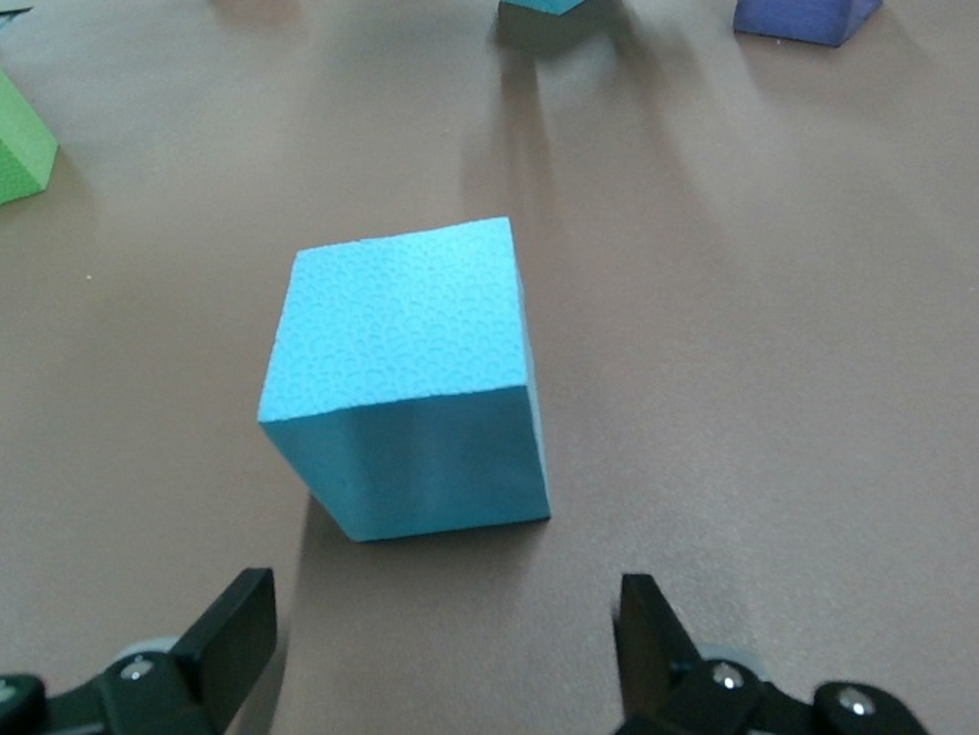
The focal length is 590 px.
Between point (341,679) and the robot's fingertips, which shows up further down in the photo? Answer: point (341,679)
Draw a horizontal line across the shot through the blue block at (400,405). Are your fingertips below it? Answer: yes
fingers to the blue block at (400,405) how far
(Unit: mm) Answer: 64 mm
